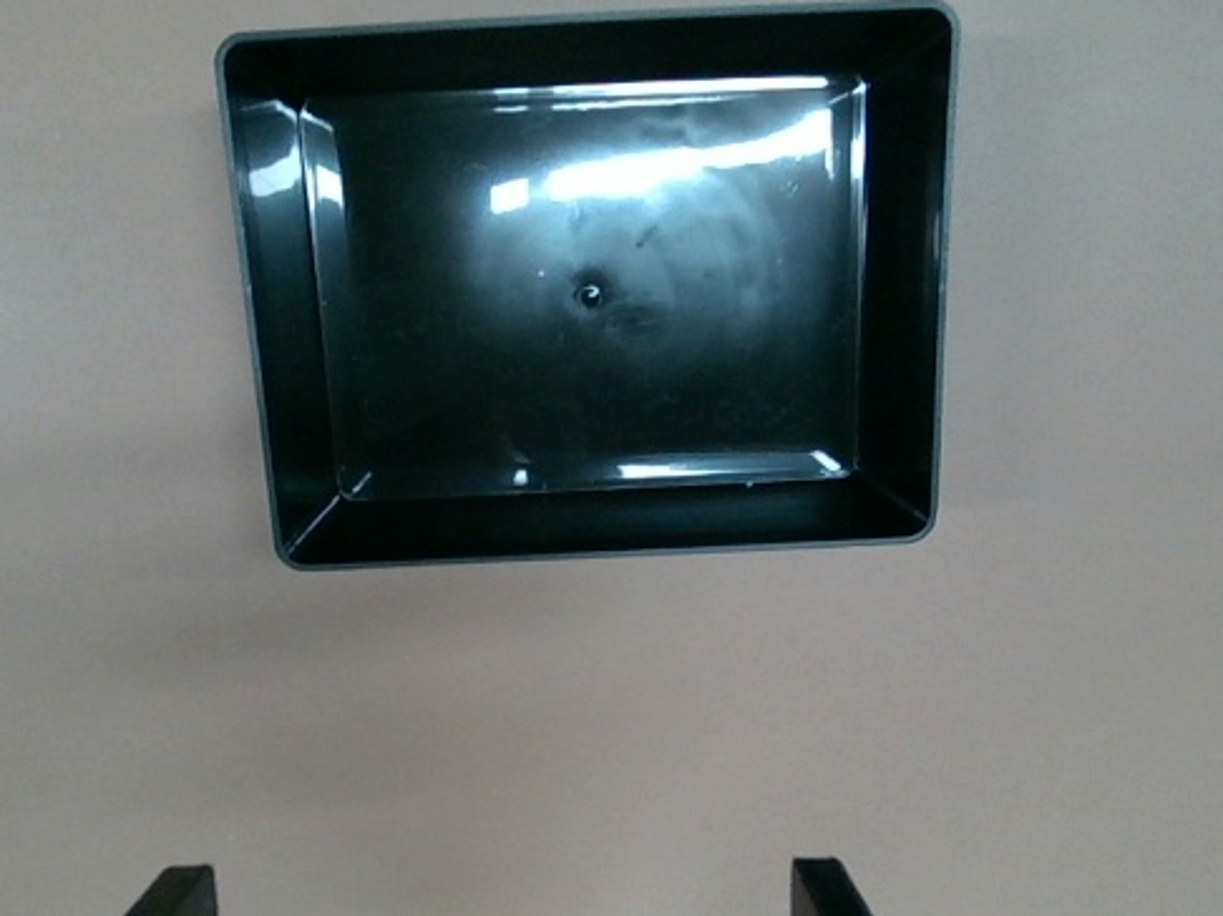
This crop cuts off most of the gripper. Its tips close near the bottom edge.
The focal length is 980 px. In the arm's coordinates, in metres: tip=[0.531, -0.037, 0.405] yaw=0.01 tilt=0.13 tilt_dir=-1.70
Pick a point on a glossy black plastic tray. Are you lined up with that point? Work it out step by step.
Glossy black plastic tray: at (595, 283)
Spot straight below the gripper: (556, 456)
Gap right in the image ~ 0.022 m
Gap up in the image ~ 0.097 m
Image right, in the arm's axes = (cos(yaw), sin(yaw)) = (cos(0.01), sin(0.01)) = (1.000, 0.010)
Image up, in the arm's axes = (-sin(yaw), cos(yaw)) = (-0.010, 1.000)
Move = gap right * image right + gap up * image up = 0.022 * (1.000, 0.010) + 0.097 * (-0.010, 1.000) = (0.021, 0.097) m
Goal = tip + move = (0.531, -0.037) + (0.021, 0.097) = (0.552, 0.060) m
Distance to move = sqrt(0.021**2 + 0.097**2) = 0.099 m
Lined up (within 0.02 m)? 0.099 >= 0.02, so no
